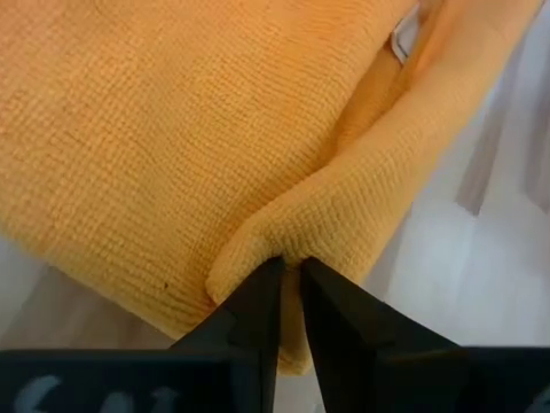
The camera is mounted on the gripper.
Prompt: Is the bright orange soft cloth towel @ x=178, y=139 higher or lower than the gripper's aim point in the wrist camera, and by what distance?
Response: Around 3.9 cm up, I think.

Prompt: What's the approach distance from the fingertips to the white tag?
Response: 4.7 cm forward.

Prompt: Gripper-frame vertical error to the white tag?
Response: Moving 6.9 cm up aligns it.

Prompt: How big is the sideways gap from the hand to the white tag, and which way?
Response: Should be 4.4 cm right.

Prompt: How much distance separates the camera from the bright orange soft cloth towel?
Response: Around 10.1 cm.

